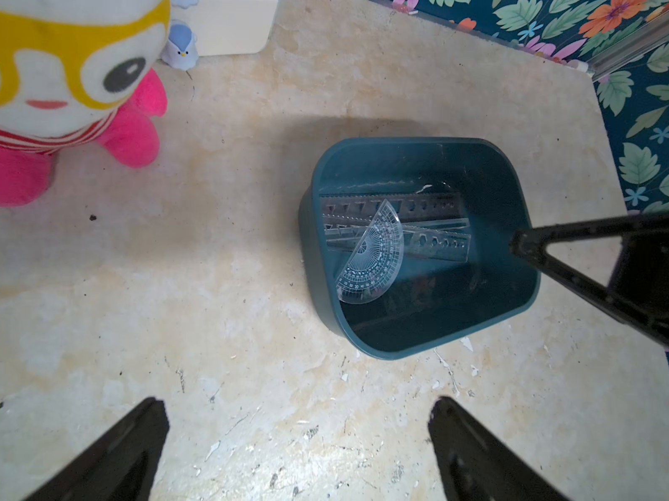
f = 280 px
(1) What's the depth to the half-round protractor seen at x=371, y=260? Round it.
Solution: 11 inches.
(2) What's the depth to the spot at pixel x=381, y=23? Round it.
Solution: 15 inches.
(3) What's the depth to the spot at pixel x=183, y=270? Round it.
Solution: 8 inches.
(4) What's the depth to the pink-and-white plush seen at x=36, y=86? Round it.
Solution: 4 inches.
(5) What's the depth to the teal storage box seen at x=414, y=343? Round it.
Solution: 9 inches.
(6) What's the depth to the spot at pixel x=599, y=360? Round it.
Solution: 18 inches.
